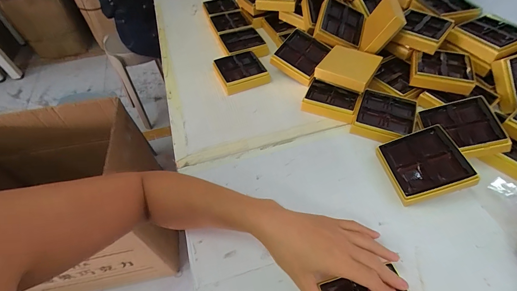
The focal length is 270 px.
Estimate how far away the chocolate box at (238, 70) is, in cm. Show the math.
Endpoints: (217, 79), (263, 64)
Physical size ≈ 10.3 cm
Size in pixels = √((263 − 217)² + (79 − 64)²) = 48 px
Depth = focal length × physical size / size in pixels = 270 × 10.3 / 48 = 57.9 cm
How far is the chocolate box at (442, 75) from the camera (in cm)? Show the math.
Endpoints: (410, 66), (475, 77)
Physical size ≈ 12.2 cm
Size in pixels = √((475 − 410)² + (77 − 66)²) = 66 px
Depth = focal length × physical size / size in pixels = 270 × 12.2 / 66 = 49.9 cm
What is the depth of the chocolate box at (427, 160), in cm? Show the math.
Endpoints: (390, 181), (462, 154)
Physical size ≈ 11.4 cm
Size in pixels = √((462 − 390)² + (181 − 154)²) = 77 px
Depth = focal length × physical size / size in pixels = 270 × 11.4 / 77 = 40.0 cm
